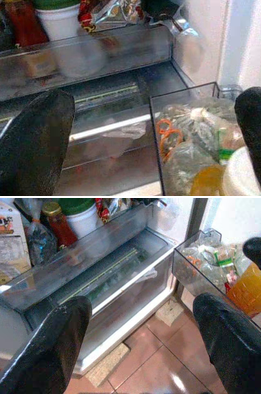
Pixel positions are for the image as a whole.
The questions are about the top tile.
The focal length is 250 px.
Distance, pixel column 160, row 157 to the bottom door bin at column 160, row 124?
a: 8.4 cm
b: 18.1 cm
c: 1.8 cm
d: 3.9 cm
d
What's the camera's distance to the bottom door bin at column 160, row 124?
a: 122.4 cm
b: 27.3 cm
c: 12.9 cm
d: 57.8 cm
b
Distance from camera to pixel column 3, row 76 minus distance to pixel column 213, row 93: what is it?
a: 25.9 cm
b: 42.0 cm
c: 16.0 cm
c
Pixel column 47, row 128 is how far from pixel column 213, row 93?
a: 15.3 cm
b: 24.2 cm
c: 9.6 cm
b
